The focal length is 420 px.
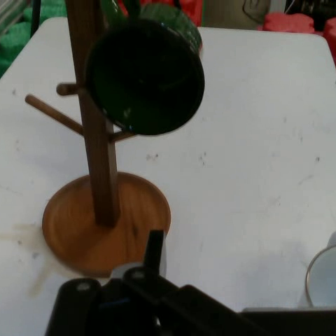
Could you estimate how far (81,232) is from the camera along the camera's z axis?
48.7 centimetres

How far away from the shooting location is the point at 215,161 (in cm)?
59.8

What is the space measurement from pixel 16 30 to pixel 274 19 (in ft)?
2.073

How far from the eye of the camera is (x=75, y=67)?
34.9 cm

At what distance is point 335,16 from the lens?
2.066 metres

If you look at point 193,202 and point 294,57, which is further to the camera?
point 294,57

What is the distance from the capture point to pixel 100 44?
0.305m

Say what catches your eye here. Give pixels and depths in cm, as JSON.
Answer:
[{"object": "mug tree", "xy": [99, 176], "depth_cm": 43.6}, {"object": "green mug", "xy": [147, 73], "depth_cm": 37.9}]

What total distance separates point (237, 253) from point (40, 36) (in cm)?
63.5

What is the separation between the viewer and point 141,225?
0.497 metres

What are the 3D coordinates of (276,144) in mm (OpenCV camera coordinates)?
(161, -35, 626)

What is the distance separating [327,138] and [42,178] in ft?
1.373

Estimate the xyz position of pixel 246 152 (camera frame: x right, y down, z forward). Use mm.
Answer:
(115, -23, 613)

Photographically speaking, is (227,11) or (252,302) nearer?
(252,302)

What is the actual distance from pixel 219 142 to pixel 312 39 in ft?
1.299

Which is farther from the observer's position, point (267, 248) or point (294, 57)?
point (294, 57)

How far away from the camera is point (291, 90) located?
28.90 inches

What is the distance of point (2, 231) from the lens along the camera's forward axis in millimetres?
508
